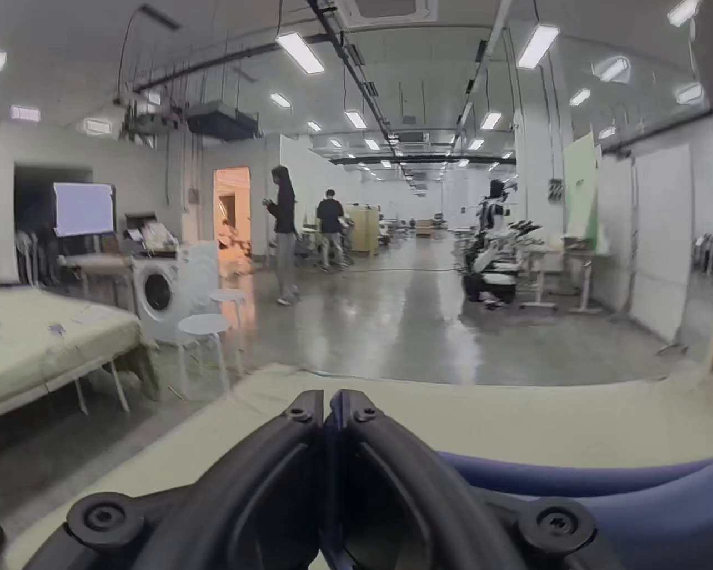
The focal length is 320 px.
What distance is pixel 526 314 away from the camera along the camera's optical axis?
10.967ft

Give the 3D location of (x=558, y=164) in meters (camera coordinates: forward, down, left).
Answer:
(4.989, -2.206, -3.935)

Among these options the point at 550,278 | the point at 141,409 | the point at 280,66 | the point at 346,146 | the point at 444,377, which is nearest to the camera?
the point at 141,409

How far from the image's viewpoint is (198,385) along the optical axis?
184.1 centimetres

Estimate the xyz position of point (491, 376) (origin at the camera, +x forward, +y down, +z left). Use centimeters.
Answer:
(207.9, 66.0, -96.0)

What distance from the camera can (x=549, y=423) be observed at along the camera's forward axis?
2.547 ft

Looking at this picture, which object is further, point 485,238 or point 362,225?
point 362,225

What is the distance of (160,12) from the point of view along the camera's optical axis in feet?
11.766

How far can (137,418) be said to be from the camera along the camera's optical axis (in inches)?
54.60

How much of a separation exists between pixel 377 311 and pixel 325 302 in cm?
78.5

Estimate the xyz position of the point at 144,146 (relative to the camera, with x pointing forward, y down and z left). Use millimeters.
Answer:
(5902, -3247, 5046)

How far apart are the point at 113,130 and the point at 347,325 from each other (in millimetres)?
6827

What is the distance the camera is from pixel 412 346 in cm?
269.5

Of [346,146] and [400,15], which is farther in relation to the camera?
[346,146]

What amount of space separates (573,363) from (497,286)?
1.785 m

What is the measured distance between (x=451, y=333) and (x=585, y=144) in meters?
2.899

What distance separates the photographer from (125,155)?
17.769 feet

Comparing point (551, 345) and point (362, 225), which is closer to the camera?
point (551, 345)

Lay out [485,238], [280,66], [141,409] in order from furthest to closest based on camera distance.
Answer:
[280,66]
[485,238]
[141,409]

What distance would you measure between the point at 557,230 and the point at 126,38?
9.529 metres

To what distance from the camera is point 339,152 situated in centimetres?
835.4

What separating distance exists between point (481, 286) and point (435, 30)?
5.565m

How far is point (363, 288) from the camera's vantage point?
489.0cm
